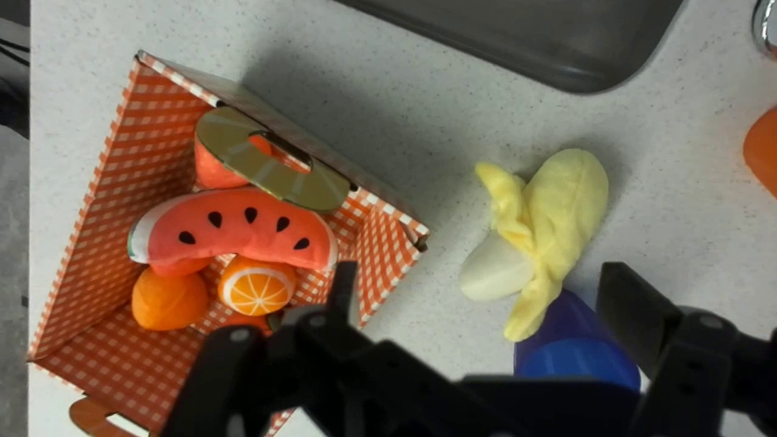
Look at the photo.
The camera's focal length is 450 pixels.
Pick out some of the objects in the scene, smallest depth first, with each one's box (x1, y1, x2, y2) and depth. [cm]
plush banana toy: [460, 149, 608, 342]; 27.0 cm
blue plastic cup: [514, 290, 640, 391]; 27.5 cm
gray tray: [337, 0, 682, 93]; 27.8 cm
orange plastic object: [194, 134, 273, 189]; 29.3 cm
plush watermelon slice: [127, 187, 338, 270]; 29.9 cm
plush orange fruit: [219, 256, 296, 316]; 33.0 cm
orange plastic object: [150, 257, 212, 277]; 33.7 cm
plush orange fruit: [131, 268, 209, 331]; 34.9 cm
orange checkered box: [29, 52, 429, 436]; 35.6 cm

